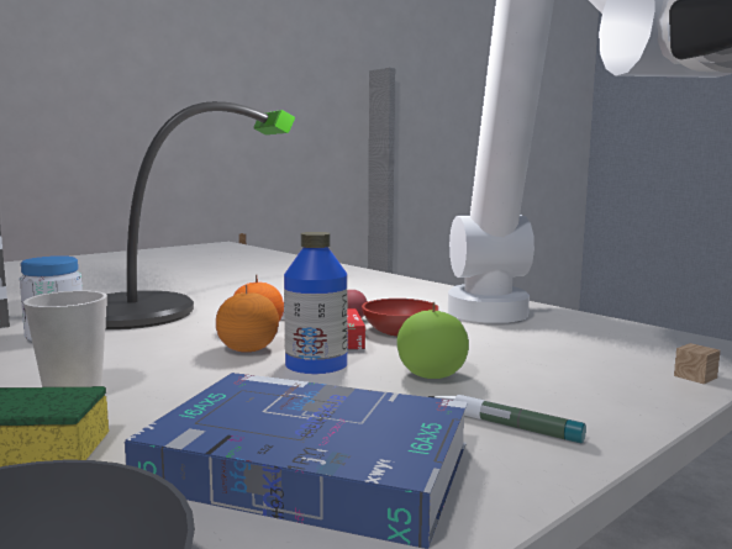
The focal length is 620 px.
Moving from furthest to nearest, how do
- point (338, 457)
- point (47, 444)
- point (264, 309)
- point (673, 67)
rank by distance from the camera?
point (264, 309)
point (673, 67)
point (47, 444)
point (338, 457)

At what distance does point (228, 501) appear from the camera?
0.378 m

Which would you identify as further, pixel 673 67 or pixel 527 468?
pixel 673 67

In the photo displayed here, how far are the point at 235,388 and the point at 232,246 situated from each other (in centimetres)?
107.8

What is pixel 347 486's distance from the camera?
0.351 metres

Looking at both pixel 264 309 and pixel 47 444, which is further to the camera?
pixel 264 309

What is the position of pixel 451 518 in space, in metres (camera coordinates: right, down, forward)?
(0.051, 0.146, 0.372)

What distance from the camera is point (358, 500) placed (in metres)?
0.351

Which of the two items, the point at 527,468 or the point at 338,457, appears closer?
the point at 338,457

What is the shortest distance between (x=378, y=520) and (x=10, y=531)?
19.4 centimetres

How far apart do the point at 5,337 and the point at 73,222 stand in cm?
204.5

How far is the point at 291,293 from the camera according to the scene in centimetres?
61.2

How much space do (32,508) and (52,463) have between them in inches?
0.94

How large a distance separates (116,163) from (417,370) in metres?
2.403

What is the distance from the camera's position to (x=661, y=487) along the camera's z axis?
205.5 centimetres

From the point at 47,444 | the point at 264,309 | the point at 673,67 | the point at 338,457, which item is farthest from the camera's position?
the point at 264,309

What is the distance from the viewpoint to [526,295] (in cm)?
82.9

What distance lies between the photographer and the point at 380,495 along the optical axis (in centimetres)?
34.6

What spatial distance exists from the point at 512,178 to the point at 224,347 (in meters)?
0.403

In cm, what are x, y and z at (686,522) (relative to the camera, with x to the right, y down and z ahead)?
(95.1, 73.5, 186.1)

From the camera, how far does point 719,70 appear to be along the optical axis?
0.420 metres

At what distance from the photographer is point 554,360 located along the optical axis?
2.186 ft

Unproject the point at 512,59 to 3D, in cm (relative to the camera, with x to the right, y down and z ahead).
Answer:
(16.7, -24.5, 70.5)
